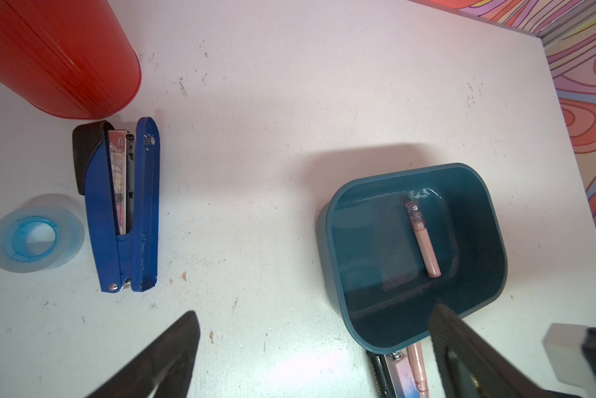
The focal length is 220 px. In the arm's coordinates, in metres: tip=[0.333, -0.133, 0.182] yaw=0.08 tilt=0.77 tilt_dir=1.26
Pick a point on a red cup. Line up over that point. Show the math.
Red cup: at (61, 59)
Going straight down, the gripper lands at: (254, 280)
Offset right in the image ≈ -0.156 m
Offset up in the image ≈ 0.158 m
Image right, in the arm's axes = (cos(yaw), sin(yaw)) = (cos(0.08), sin(0.08)) = (0.997, 0.080)
Image up, in the arm's axes = (-sin(yaw), cos(yaw)) = (-0.080, 0.997)
Move = offset right × image right + offset up × image up = -0.156 × (0.997, 0.080) + 0.158 × (-0.080, 0.997) = (-0.168, 0.145) m
Goal = tip + move = (0.333, -0.133) + (-0.168, 0.145) = (0.165, 0.012) m
Length of the move = √((-0.168)² + 0.145²) = 0.222 m
Lined up already (within 0.02 m)? 0.222 ≥ 0.02, so no
